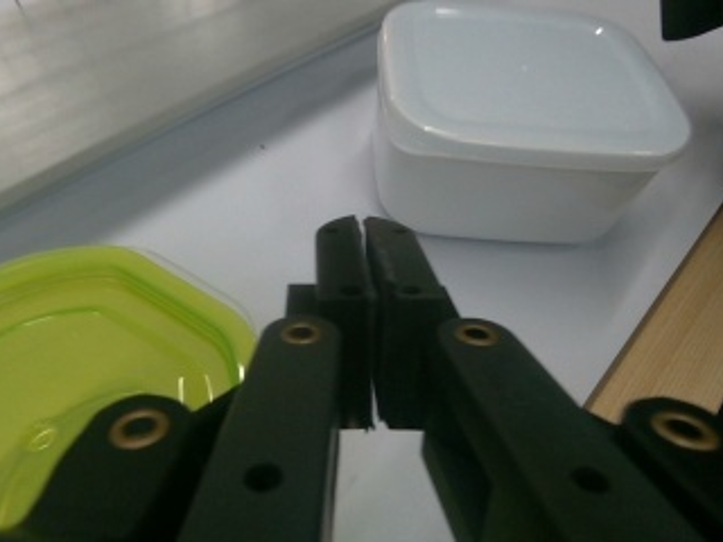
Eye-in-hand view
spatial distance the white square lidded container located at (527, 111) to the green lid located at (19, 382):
21.3 cm
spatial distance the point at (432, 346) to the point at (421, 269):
1.9 cm
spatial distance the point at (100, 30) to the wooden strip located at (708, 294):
36.8 cm
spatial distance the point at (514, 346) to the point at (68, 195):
23.3 cm
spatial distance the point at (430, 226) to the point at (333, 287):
15.3 cm
